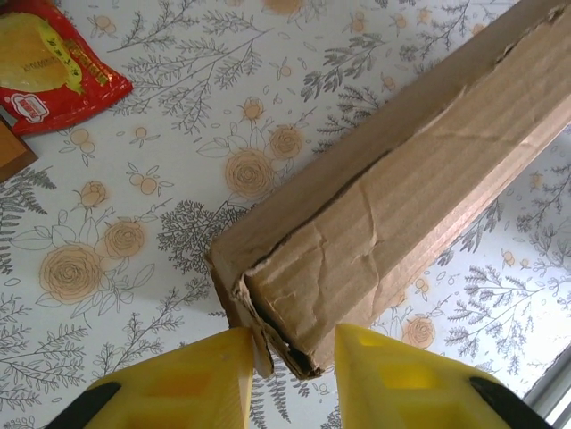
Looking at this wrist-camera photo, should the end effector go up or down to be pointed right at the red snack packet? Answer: Up.
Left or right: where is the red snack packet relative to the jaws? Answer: Left.
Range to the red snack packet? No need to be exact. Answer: Approximately 24 cm.
